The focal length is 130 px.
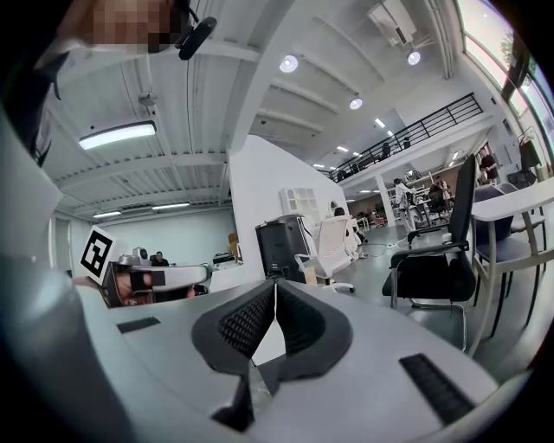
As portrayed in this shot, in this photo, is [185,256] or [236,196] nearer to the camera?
[236,196]

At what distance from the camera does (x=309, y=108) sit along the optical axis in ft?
16.234

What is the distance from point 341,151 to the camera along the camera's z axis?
7.010m

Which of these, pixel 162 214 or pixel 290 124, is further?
pixel 290 124

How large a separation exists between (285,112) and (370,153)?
4.264 m

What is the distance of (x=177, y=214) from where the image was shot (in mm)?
4069

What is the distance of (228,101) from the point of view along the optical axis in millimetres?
1310

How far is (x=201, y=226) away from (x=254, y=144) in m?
3.326

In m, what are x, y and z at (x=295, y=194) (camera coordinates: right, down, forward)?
(0.431, -0.584, 3.168)

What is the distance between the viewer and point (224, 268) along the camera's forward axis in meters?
1.866

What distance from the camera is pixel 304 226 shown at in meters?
1.807

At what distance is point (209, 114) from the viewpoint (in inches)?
55.75

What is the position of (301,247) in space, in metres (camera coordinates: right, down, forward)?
(0.306, 0.388, 1.658)

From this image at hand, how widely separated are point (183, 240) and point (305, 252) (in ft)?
14.321

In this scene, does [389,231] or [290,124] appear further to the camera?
[290,124]

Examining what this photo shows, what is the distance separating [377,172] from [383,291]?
577.3 cm

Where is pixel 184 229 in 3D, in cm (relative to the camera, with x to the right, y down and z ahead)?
(-332.1, 42.0, 409.4)

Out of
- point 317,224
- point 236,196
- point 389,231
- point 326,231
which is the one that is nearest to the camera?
point 326,231

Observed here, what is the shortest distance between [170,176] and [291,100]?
5.459 meters

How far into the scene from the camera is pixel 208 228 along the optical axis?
14.635 feet

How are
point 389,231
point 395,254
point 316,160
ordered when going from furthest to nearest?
1. point 316,160
2. point 389,231
3. point 395,254

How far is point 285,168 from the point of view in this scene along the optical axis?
3.437 m

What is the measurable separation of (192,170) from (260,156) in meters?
1.703
